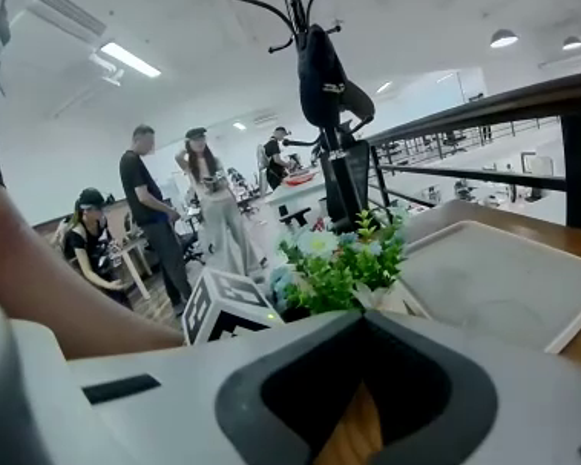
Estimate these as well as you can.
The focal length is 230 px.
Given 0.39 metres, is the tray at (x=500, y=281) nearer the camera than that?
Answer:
Yes
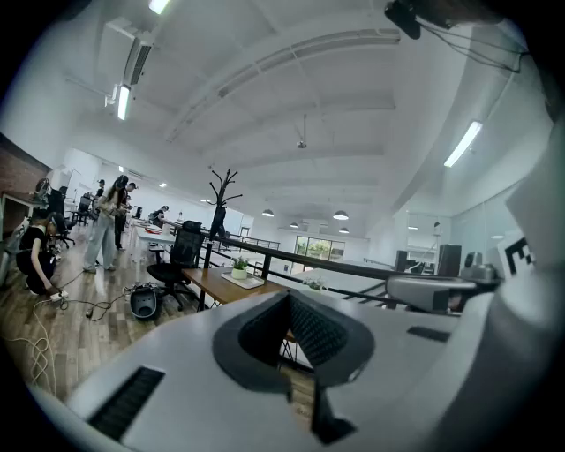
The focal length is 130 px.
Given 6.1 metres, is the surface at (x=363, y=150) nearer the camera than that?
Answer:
Yes
